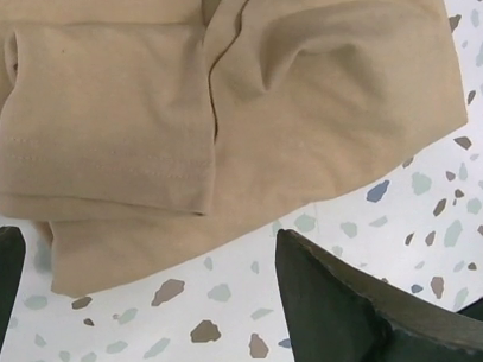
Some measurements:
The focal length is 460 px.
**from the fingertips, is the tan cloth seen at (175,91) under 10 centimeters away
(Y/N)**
Y.

